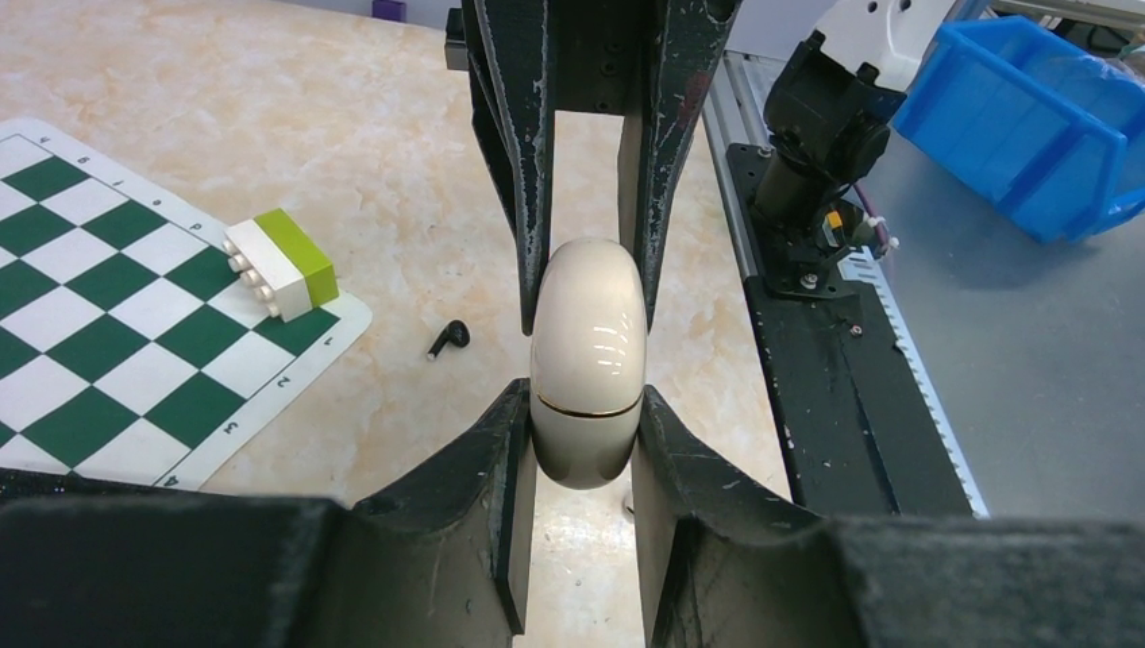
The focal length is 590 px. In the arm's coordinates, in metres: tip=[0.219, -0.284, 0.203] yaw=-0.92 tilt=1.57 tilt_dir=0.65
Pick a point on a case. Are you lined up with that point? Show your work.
Case: at (585, 365)
Spot straight below the gripper: (581, 399)
Error right in the picture ≈ -0.005 m
Error up in the picture ≈ -0.019 m (measured parallel to the ground, though from here the point appears above the landing spot)
Picture right, in the arm's axes = (cos(yaw), sin(yaw)) = (cos(-0.92), sin(-0.92)) = (0.606, -0.796)
Picture up, in the arm's axes = (-sin(yaw), cos(yaw)) = (0.796, 0.606)
Move = error right × picture right + error up × picture up = -0.005 × (0.606, -0.796) + (-0.019) × (0.796, 0.606) = (-0.018, -0.008) m
New position = tip + move = (0.219, -0.284) + (-0.018, -0.008) = (0.201, -0.292) m
Length of the move = √((-0.018)² + (-0.008)²) = 0.01970 m
Lined up (within 0.02 m)? 0.01970 < 0.02, so yes
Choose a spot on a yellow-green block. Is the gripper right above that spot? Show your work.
Yellow-green block: at (305, 255)
Spot straight below the gripper: (581, 399)
Error right in the picture ≈ -0.155 m
Error up in the picture ≈ 0.185 m
Picture right, in the arm's axes = (cos(yaw), sin(yaw)) = (cos(-0.92), sin(-0.92)) = (0.606, -0.796)
Picture up, in the arm's axes = (-sin(yaw), cos(yaw)) = (0.796, 0.606)
Move = error right × picture right + error up × picture up = -0.155 × (0.606, -0.796) + 0.185 × (0.796, 0.606) = (0.053, 0.235) m
New position = tip + move = (0.219, -0.284) + (0.053, 0.235) = (0.272, -0.049) m
Length of the move = √(0.053² + 0.235²) = 0.241 m
Lined up (within 0.02 m)? 0.241 ≥ 0.02, so no
